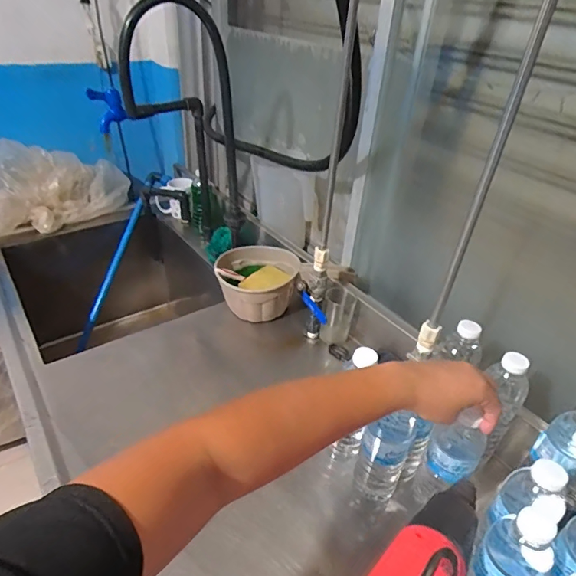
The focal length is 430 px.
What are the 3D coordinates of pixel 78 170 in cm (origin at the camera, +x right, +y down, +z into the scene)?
(-56.7, -31.5, 118.4)

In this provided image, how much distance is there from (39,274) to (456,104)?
1.121 metres

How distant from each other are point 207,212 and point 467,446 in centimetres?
86.6

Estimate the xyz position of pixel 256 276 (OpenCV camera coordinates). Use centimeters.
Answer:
(-6.7, -2.3, 91.8)

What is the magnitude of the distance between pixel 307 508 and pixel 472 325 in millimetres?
348

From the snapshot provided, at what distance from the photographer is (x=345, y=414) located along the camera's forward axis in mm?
364

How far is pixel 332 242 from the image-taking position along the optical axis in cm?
103.6

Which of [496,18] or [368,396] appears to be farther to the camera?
[496,18]

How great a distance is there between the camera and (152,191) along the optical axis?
1253 mm

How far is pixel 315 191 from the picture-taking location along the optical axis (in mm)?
976

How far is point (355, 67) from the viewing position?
627mm

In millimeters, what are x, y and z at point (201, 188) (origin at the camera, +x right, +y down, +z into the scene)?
(-220, -250, 1116)

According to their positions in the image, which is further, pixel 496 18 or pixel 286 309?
pixel 286 309

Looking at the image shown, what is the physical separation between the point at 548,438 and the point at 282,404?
15.69 inches

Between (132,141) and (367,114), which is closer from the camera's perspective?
(367,114)

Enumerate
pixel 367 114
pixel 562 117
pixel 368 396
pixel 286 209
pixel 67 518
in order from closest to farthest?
1. pixel 67 518
2. pixel 368 396
3. pixel 562 117
4. pixel 367 114
5. pixel 286 209

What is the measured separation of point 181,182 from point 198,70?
0.318 meters

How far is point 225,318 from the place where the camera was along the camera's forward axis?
912 millimetres

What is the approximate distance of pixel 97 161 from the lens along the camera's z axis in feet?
4.241

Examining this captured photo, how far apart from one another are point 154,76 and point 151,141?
0.600 ft

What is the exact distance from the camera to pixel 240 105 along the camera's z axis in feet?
3.928

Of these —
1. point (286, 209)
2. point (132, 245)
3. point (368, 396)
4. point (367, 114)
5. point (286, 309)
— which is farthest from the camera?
point (132, 245)

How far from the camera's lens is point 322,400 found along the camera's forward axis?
35.3 centimetres
